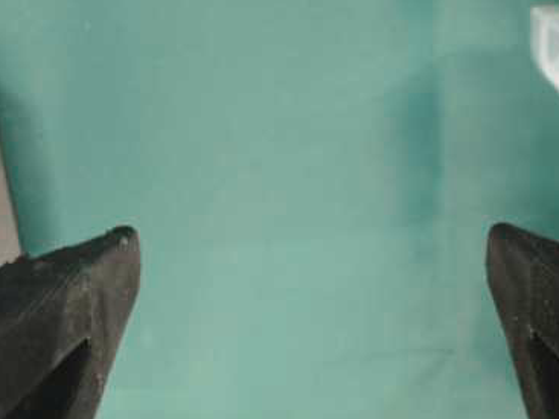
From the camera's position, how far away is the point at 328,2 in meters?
0.377

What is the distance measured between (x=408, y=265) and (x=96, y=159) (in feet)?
0.474

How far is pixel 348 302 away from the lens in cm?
43.8

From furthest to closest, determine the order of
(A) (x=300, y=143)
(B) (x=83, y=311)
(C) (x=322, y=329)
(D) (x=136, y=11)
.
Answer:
(C) (x=322, y=329)
(A) (x=300, y=143)
(D) (x=136, y=11)
(B) (x=83, y=311)

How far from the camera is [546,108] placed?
406 millimetres

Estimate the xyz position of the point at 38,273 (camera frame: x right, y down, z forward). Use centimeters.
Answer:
(-3.3, 0.9, 13.3)

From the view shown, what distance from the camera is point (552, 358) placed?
12.4cm

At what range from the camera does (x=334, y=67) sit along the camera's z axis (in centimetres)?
38.9

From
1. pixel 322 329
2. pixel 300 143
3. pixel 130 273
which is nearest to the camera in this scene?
pixel 130 273

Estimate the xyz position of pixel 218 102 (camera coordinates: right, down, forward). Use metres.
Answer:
(-0.025, -0.043, 0.392)

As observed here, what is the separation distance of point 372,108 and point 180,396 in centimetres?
16.4

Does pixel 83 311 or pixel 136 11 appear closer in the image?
pixel 83 311

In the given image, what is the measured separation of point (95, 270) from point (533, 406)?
0.217 feet

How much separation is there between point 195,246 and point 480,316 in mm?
137

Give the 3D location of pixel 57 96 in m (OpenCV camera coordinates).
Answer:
(-0.088, -0.045, 0.385)

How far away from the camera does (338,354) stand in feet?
1.479

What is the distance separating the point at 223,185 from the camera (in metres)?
0.408

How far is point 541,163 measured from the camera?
417mm

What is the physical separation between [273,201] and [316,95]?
0.165 feet

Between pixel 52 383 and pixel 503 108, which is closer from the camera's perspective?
pixel 52 383

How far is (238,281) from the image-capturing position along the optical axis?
0.429 m

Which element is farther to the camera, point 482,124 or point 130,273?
point 482,124
